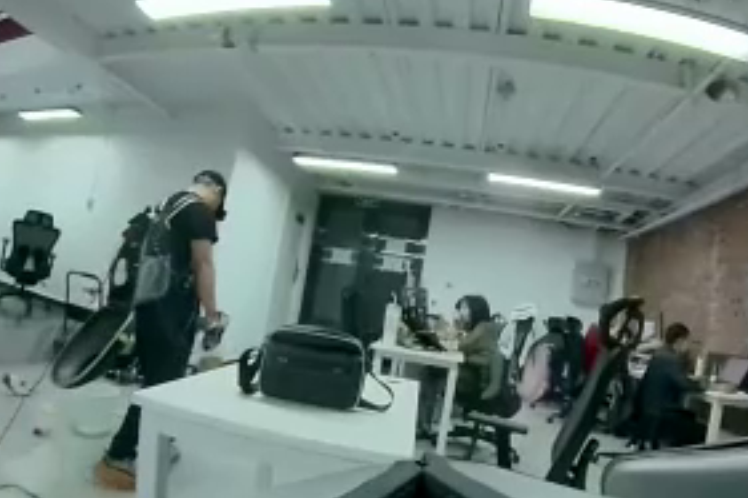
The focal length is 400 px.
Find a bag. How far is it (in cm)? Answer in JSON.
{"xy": [310, 368], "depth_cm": 91.3}
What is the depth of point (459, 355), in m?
2.52
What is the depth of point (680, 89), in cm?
222.2
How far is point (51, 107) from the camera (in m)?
3.54
